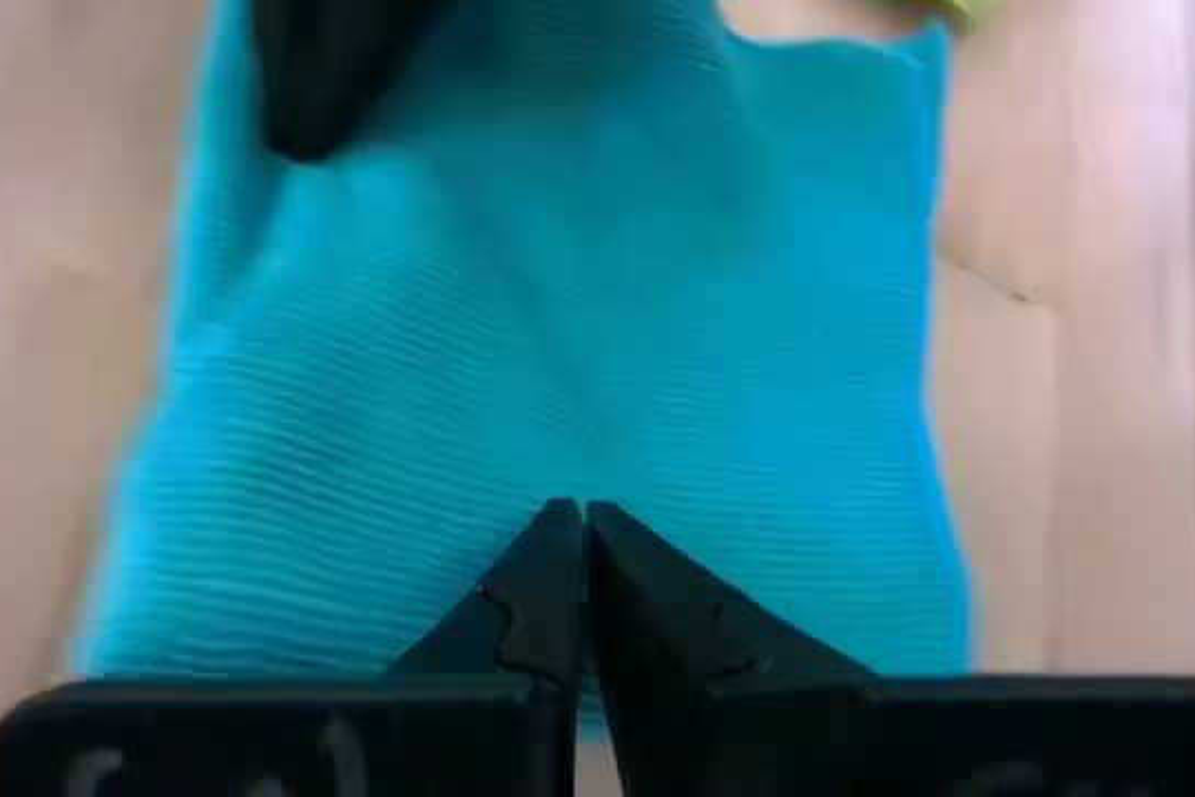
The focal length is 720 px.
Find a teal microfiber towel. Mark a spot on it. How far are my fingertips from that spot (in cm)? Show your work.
Where the fingertips would meet: pixel (583, 530), depth ≈ 11.0 cm
Teal microfiber towel: pixel (578, 297), depth ≈ 13.9 cm
Forward = object depth - fingertip depth = 13.9 - 11.0 = 2.9 cm
Right of the fingertips ≈ 0.2 cm
Down from the fingertips ≈ -4.0 cm
Total distance = √(forward² + right² + down²) = √(2.9² + 0.2² + (-4.0)²) = 4.9 cm
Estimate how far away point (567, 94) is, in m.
0.147
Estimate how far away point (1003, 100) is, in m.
0.195
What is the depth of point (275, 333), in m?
0.116
